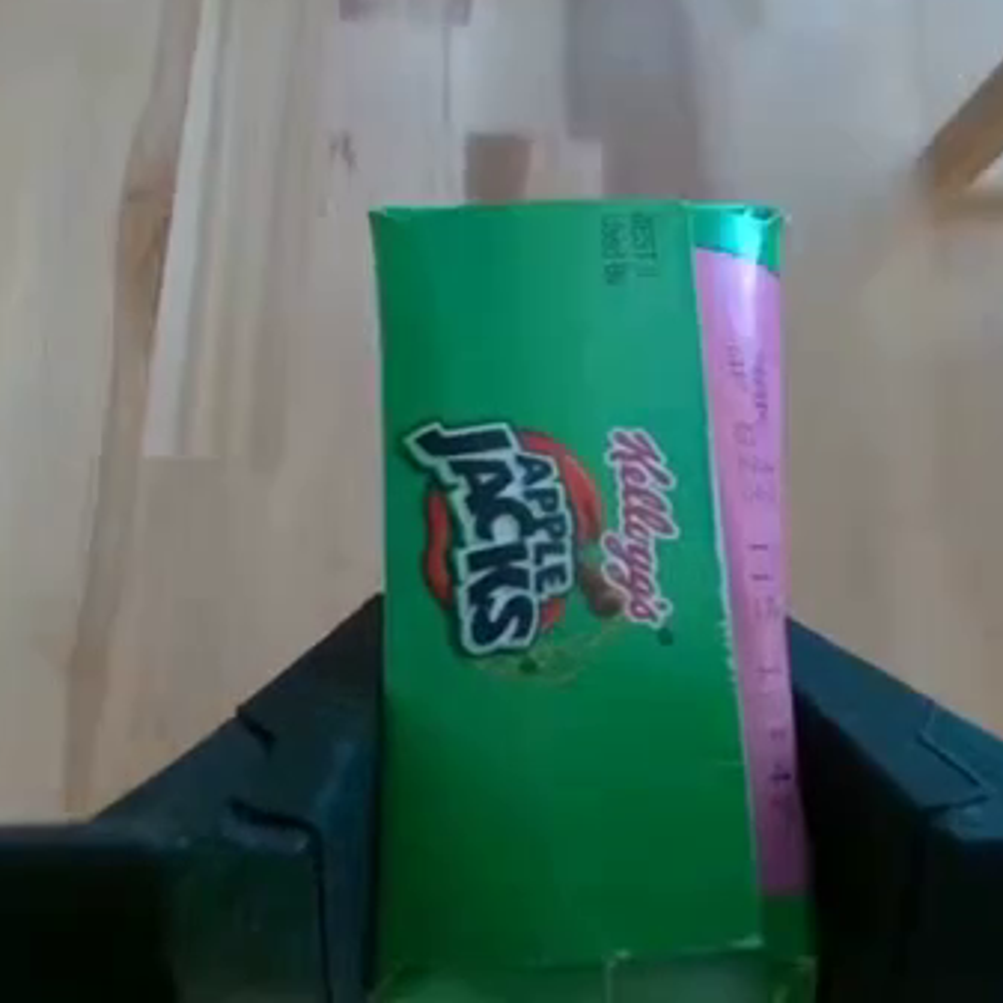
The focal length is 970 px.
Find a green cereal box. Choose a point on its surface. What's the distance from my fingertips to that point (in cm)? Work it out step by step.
Where the fingertips would meet: at (569, 629), depth ≈ 10.9 cm
Green cereal box: at (564, 689), depth ≈ 7.6 cm
Forward = object depth - fingertip depth = 7.6 - 10.9 = -3.3 cm
Right of the fingertips ≈ -0.4 cm
Down from the fingertips ≈ -0.1 cm
Straight-line distance = √(forward² + right² + down²) = √((-3.3)² + (-0.4)² + (-0.1)²) = 3.3 cm
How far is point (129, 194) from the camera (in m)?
0.29
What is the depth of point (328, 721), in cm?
7.2
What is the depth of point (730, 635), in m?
0.08
